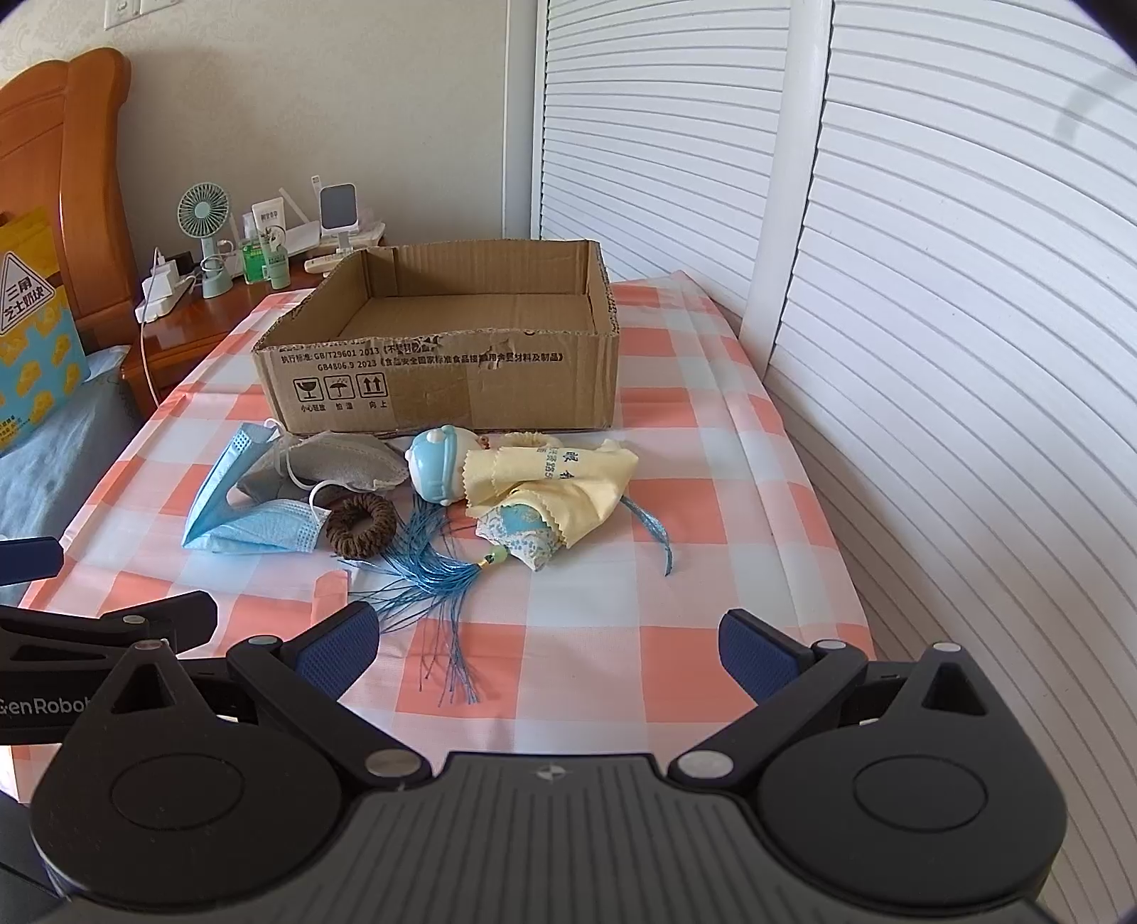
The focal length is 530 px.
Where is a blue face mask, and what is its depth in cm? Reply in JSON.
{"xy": [278, 524], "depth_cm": 27.5}
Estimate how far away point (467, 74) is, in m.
0.84
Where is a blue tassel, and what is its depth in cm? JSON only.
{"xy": [645, 517], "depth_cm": 30.9}
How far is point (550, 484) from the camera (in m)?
0.29
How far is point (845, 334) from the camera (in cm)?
39.2
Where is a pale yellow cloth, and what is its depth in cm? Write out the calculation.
Position in the image: (574, 505)
Opposite edges: (468, 501), (624, 490)
Span in pixels = √((624 - 468)² + (501 - 490)²) = 156 px
Real span ≈ 8.8 cm
Distance from the camera = focal length · real span / span in pixels = 530 · 8.8 / 156 = 29.9 cm
